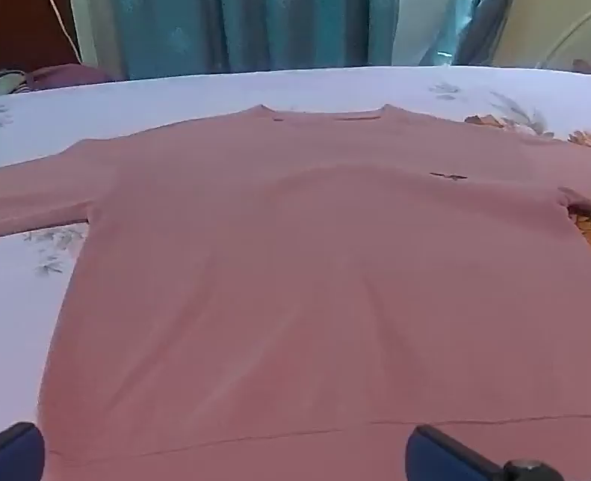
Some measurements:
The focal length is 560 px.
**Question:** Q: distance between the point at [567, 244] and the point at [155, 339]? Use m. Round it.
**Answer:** 0.40 m.

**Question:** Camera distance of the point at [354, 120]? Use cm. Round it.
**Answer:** 72 cm.

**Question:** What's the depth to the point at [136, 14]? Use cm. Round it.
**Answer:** 154 cm.

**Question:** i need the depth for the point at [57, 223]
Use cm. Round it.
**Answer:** 54 cm.

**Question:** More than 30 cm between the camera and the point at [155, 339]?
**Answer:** Yes.

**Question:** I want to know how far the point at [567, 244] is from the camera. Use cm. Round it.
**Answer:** 51 cm.

